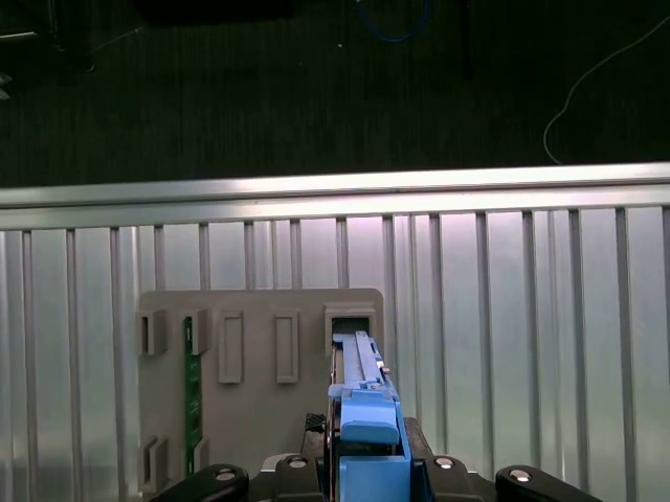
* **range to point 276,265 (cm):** 35
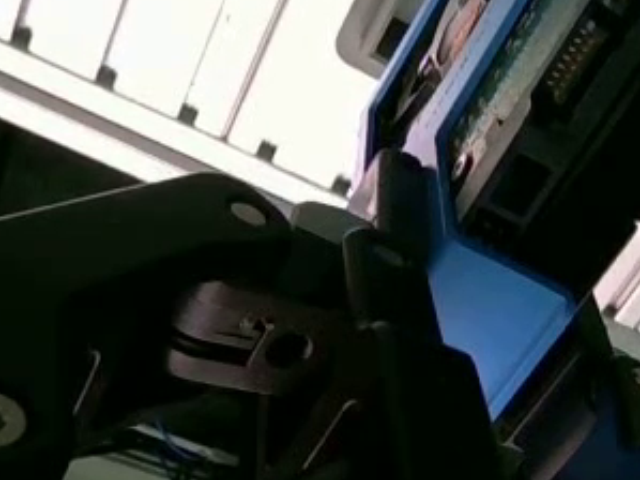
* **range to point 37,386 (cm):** 8
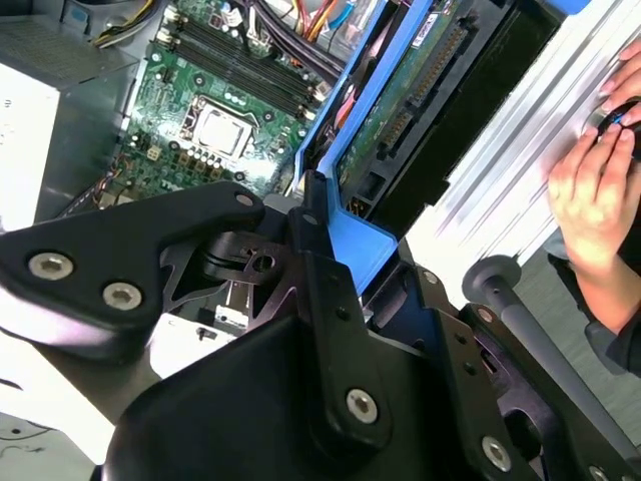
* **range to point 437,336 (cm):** 9
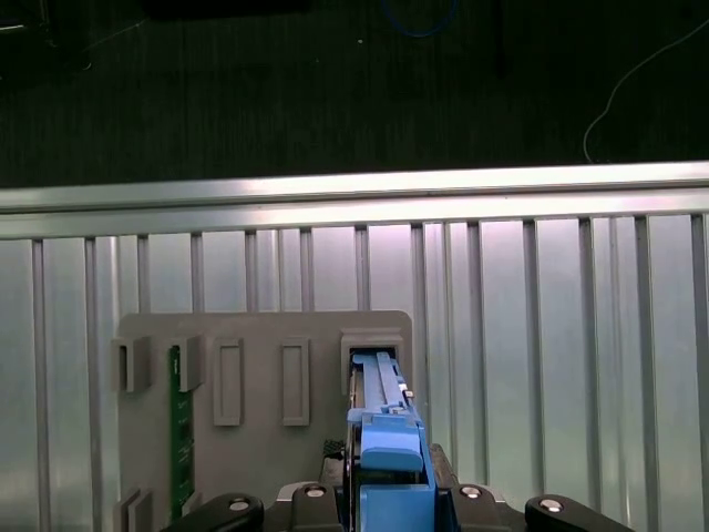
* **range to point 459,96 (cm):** 108
